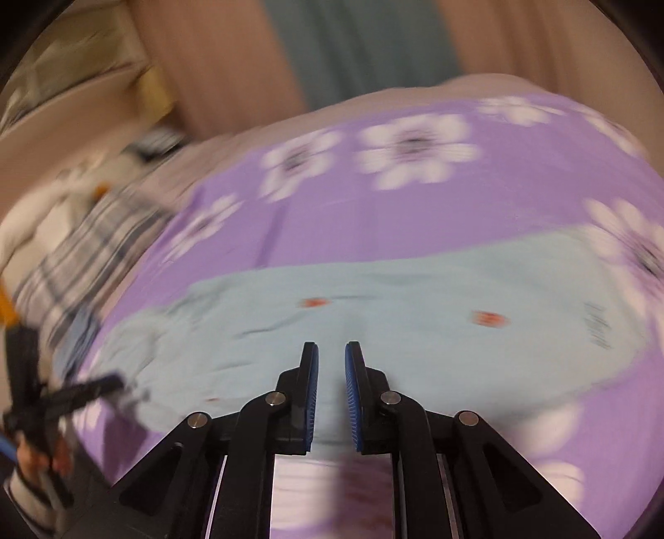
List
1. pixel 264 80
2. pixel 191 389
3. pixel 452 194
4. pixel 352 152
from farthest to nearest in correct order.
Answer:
1. pixel 264 80
2. pixel 352 152
3. pixel 452 194
4. pixel 191 389

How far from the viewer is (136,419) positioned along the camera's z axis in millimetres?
207

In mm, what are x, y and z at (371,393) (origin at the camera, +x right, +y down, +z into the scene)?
(14, 38, 82)

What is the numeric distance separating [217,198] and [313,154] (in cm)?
33.5

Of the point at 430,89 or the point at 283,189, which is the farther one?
the point at 430,89

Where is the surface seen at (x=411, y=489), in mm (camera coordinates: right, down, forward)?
(18, 47, 42)

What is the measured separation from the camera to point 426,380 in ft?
0.504

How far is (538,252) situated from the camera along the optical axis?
18.5 cm

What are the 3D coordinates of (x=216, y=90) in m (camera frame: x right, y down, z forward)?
(-0.661, -1.123, 1.052)

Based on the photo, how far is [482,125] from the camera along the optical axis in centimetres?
35.5

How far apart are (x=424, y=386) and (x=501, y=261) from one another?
0.139 m

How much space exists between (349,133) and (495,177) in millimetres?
329

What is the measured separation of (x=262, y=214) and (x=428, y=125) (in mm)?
382

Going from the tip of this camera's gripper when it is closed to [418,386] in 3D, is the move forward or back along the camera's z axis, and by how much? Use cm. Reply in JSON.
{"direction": "forward", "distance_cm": 2.4}

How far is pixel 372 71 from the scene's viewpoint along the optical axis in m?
0.887

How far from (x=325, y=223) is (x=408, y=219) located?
0.119 meters

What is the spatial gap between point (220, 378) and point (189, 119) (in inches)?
66.21

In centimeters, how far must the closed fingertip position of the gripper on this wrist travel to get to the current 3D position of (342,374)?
5.8

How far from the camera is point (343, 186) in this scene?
413 mm

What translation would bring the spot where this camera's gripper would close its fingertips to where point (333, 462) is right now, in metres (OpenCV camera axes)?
(0.001, 0.077, 0.004)

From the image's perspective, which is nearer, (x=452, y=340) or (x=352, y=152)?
(x=452, y=340)

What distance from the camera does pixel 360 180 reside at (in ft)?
1.334

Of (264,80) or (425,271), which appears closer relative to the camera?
(425,271)

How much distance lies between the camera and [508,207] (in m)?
0.246

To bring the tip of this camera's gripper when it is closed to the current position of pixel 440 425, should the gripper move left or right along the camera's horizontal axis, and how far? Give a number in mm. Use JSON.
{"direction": "right", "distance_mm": 34}

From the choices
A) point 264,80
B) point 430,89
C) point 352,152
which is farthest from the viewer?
point 264,80

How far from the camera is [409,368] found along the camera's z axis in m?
0.166
